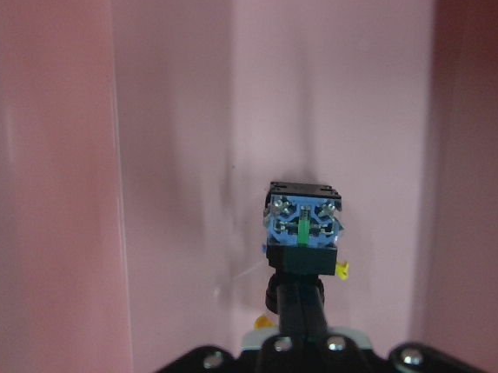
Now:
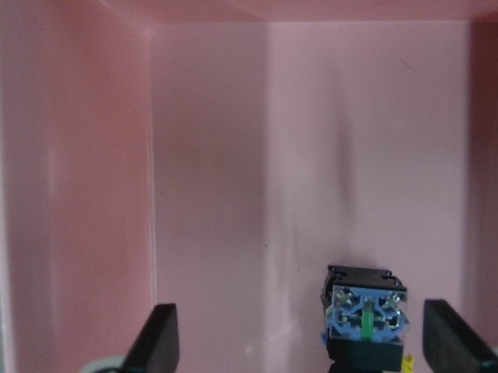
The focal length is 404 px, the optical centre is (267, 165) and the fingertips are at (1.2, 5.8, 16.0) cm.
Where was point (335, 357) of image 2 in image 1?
[274, 264]
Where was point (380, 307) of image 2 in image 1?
[316, 215]
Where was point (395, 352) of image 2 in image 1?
[330, 257]
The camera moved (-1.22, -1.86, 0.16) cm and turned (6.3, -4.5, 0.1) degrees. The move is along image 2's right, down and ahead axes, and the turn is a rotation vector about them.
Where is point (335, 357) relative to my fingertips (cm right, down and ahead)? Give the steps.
In image 1: (274, 264)
Lens distortion: small
Corrected for the turn = (274, 264) rotated by (-6.3, 4.5, -0.1) degrees = (307, 313)
Parallax in y = 313 - 357 = -44 px
Pixels from centre = 313 - 165 = 148 px
Depth = (focal length · move down - pixels from centre · move ahead) / parallax = (404 · (-1.86) - 148 · 0.16) / (-44) = (-751.44 - 23.68) / (-44) = -775.12 / (-44) = 17.6 cm
Right of the camera = (x - centre x) · depth / focal length = (335 - 267) · 17.6 / 404 = 3.0 cm
Down from the camera = (y - centre y) · depth / focal length = (357 - 165) · 17.6 / 404 = 8.4 cm
Offset = (right, down, depth) - fingertips = (3.0, 8.4, 17.6) - (1.2, 5.8, 16.0) = (1.8, 2.6, 1.6) cm
Between the fingers? no
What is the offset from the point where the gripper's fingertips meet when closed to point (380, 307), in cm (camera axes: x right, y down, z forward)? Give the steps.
In image 1: (316, 215)
Lens distortion: small
Corrected for the turn = (316, 215) rotated by (-6.3, 4.5, -0.1) degrees = (350, 262)
Parallax in y = 262 - 307 = -45 px
Pixels from centre = 262 - 165 = 97 px
Depth = (focal length · move down - pixels from centre · move ahead) / parallax = (404 · (-1.86) - 97 · 0.16) / (-45) = (-751.44 - 15.52) / (-45) = -766.96 / (-45) = 17.0 cm
Right of the camera = (x - centre x) · depth / focal length = (380 - 267) · 17.0 / 404 = 4.8 cm
Down from the camera = (y - centre y) · depth / focal length = (307 - 165) · 17.0 / 404 = 6.0 cm
Offset = (right, down, depth) - fingertips = (4.8, 6.0, 17.0) - (1.2, 5.8, 16.0) = (3.6, 0.2, 1.0) cm
Between the fingers? maybe
